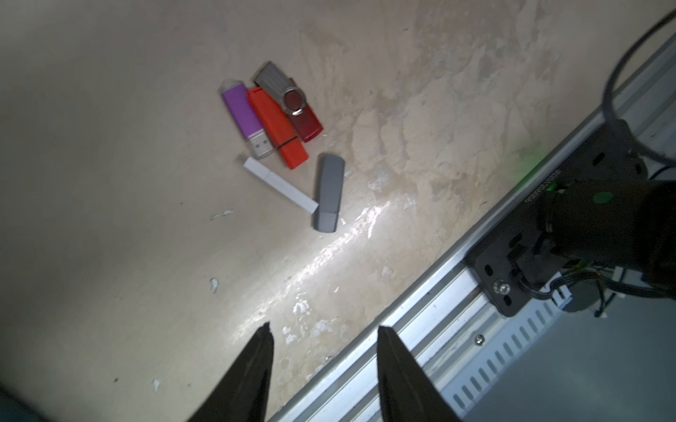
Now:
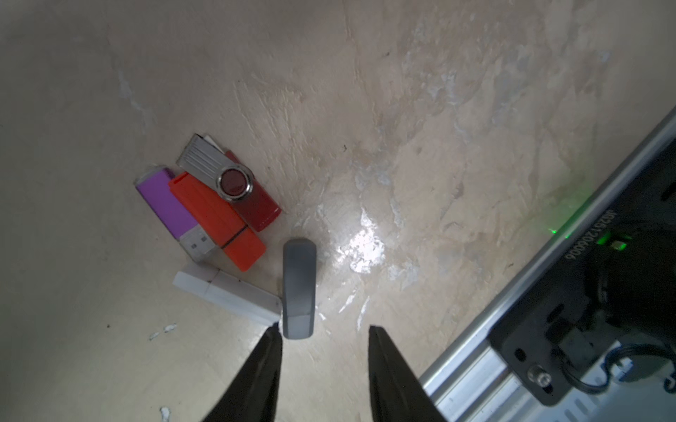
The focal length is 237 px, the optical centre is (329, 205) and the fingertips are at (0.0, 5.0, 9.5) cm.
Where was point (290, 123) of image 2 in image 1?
[334, 67]
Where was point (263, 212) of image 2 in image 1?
[310, 128]
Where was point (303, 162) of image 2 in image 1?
[340, 98]
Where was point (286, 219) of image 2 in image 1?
[324, 139]
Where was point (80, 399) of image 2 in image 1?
[150, 262]
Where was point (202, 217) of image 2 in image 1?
[268, 122]
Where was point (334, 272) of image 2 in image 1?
[355, 186]
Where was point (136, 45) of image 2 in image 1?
out of view
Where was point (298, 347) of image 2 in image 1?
[322, 242]
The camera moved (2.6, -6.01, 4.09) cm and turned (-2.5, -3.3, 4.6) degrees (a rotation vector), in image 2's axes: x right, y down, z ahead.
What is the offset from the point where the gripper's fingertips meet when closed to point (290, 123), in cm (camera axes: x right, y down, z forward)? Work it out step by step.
Match in image 1: (334, 67)
Lens distortion: small, but non-square pixels can throw off triangulation
Depth ≈ 12.4 cm
Right of the camera ≈ -2.0 cm
Down from the camera ≈ -4.0 cm
Offset = (right, down, depth) - fingertips = (-2.0, -4.0, 12.4) - (0.0, 5.0, 9.5) = (-2.0, -9.0, 2.9) cm
Between the fingers? no
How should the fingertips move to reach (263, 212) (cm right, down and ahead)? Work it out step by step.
Match in image 1: (310, 128)
Lens distortion: small
With the camera's turn undone = (310, 128) rotated by (2.5, 3.3, -4.6) degrees = (317, 118)
Shift in y = 118 - 212 = -94 px
Pixels from centre = 118 - 205 = -87 px
Depth = (focal length * move down - pixels from centre * move ahead) / shift = (237 * (-6.01) - (-87) * 4.09) / (-94) = (-1424.37 - (-355.83)) / (-94) = -1068.54 / (-94) = 11.4 cm
Right of the camera = (x - centre x) * depth / focal length = (263 - 329) * 11.4 / 237 = -3.2 cm
Down from the camera = (y - centre y) * depth / focal length = (212 - 205) * 11.4 / 237 = 0.3 cm
Offset = (right, down, depth) - fingertips = (-3.2, 0.3, 11.4) - (0.0, 5.0, 9.5) = (-3.2, -4.7, 1.9) cm
Between the fingers? no
